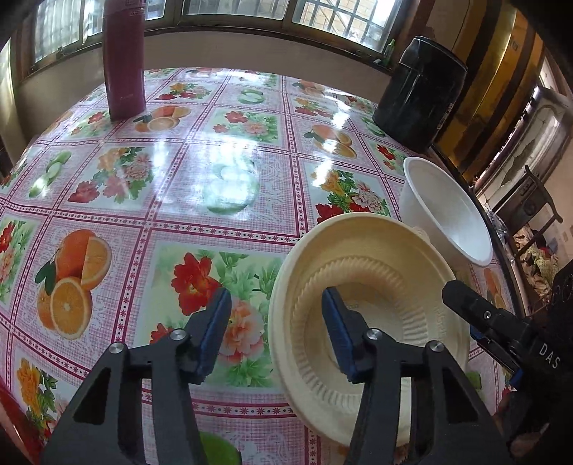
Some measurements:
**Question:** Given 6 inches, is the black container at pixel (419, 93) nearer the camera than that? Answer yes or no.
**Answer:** no

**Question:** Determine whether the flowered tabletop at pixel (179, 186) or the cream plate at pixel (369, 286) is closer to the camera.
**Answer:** the cream plate

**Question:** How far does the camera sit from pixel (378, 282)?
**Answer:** 6.0 inches

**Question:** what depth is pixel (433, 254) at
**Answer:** 5.1 inches

